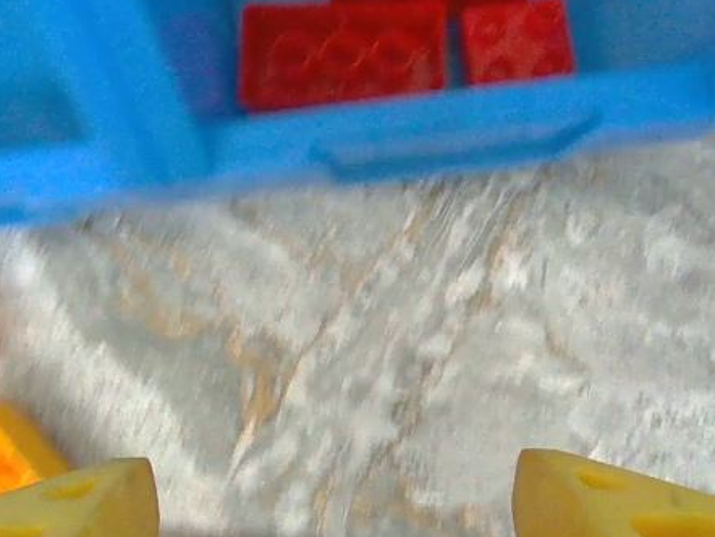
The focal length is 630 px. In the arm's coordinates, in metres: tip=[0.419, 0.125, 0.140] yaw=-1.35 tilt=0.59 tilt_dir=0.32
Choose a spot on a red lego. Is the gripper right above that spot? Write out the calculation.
Red lego: at (338, 50)
Going straight down, the gripper lands at: (359, 400)
Gap right in the image: about -0.003 m
Gap up in the image: about 0.110 m
Image right, in the arm's axes = (cos(yaw), sin(yaw)) = (cos(-1.35), sin(-1.35)) = (0.219, -0.976)
Image up, in the arm's axes = (-sin(yaw), cos(yaw)) = (0.976, 0.219)
Move = gap right * image right + gap up * image up = -0.003 * (0.219, -0.976) + 0.110 * (0.976, 0.219) = (0.107, 0.027) m
Target = tip + move = (0.419, 0.125) + (0.107, 0.027) = (0.526, 0.152) m
Distance to move = sqrt(0.107^2 + 0.027^2) = 0.110 m
Lined up (within 0.02 m)? 0.110 >= 0.02, so no
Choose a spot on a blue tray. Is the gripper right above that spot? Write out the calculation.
Blue tray: at (12, 41)
Going straight down, the gripper lands at: (359, 400)
Gap right in the image: about -0.124 m
Gap up in the image: about 0.130 m
Image right, in the arm's axes = (cos(yaw), sin(yaw)) = (cos(-1.35), sin(-1.35)) = (0.219, -0.976)
Image up, in the arm's axes = (-sin(yaw), cos(yaw)) = (0.976, 0.219)
Move = gap right * image right + gap up * image up = -0.124 * (0.219, -0.976) + 0.130 * (0.976, 0.219) = (0.100, 0.149) m
Target = tip + move = (0.419, 0.125) + (0.100, 0.149) = (0.519, 0.274) m
Distance to move = sqrt(0.100^2 + 0.149^2) = 0.179 m
Lined up (within 0.02 m)? 0.179 >= 0.02, so no
